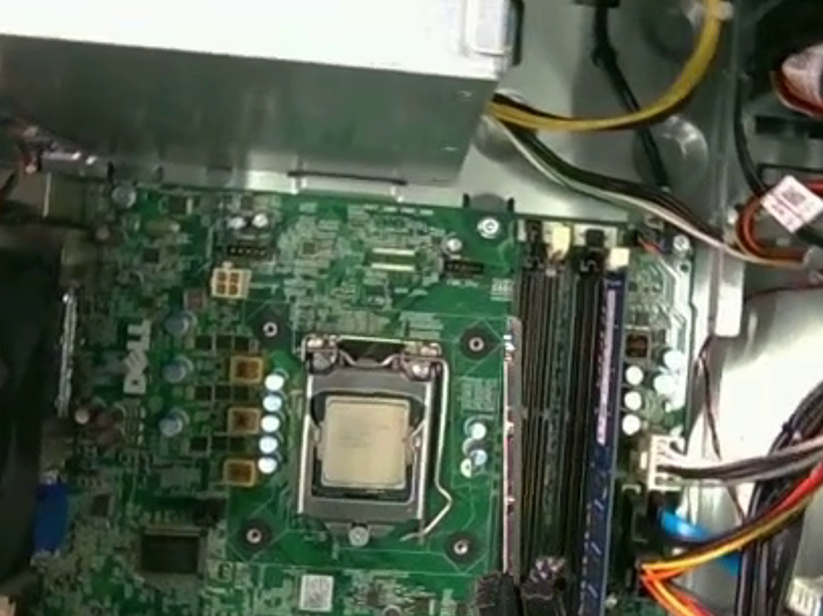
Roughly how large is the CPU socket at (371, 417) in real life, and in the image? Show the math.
Real size: about 6.8 cm
Edges: (369, 528), (374, 340)
Apparent size = sqrt((374 - 369)^2 + (528 - 340)^2) = 188 px
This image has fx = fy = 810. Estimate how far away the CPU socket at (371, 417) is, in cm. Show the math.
Depth = focal length * real size / apparent size = 810 * 6.8 / 188 = 29.3 cm
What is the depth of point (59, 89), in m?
0.192
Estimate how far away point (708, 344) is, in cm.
31.2
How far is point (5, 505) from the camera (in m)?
0.224
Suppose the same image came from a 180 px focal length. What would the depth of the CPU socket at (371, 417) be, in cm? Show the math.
Depth = focal length * real size / apparent size = 180 * 6.8 / 188 = 6.5 cm
